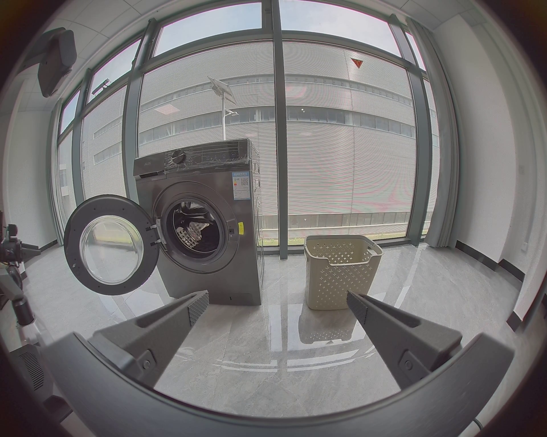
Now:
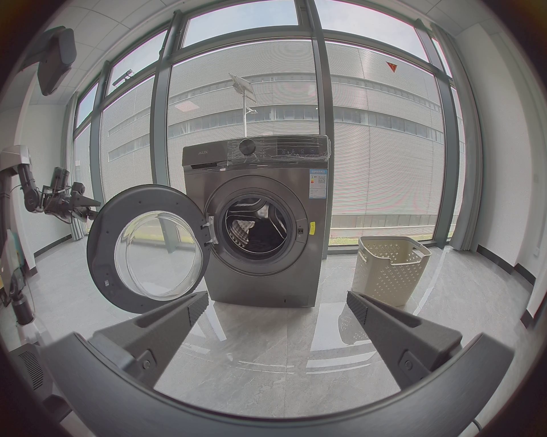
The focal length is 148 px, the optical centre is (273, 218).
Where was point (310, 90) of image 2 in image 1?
[268, 92]
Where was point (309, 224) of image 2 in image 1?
[238, 224]
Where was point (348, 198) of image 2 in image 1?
[306, 197]
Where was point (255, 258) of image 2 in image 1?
[199, 257]
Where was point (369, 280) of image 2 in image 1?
[311, 281]
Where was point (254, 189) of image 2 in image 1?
[188, 193]
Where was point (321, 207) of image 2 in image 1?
[247, 208]
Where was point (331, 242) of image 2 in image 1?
[291, 242]
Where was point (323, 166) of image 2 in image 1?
[245, 168]
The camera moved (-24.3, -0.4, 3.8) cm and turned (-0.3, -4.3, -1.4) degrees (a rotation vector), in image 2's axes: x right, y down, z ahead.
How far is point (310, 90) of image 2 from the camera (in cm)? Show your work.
Same point in image 1: (268, 92)
Lens distortion: too large to triangulate
Depth by eye ~ 94.9 cm
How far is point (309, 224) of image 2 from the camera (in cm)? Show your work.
Same point in image 1: (238, 224)
Lens distortion: small
With the camera's turn undone = (238, 224) rotated by (0.3, 4.3, 1.4) degrees = (249, 222)
Parallax in x = 249 - 309 = -60 px
Pixels from centre = 249 - 273 = -24 px
Depth = (focal length * move right - pixels from centre * move ahead) / parallax = (148 * (-24.3) - (-24) * 3.8) / (-60) = (-3596.4 - (-91.2)) / (-60) = -3505.2 / (-60) = 58.4 cm
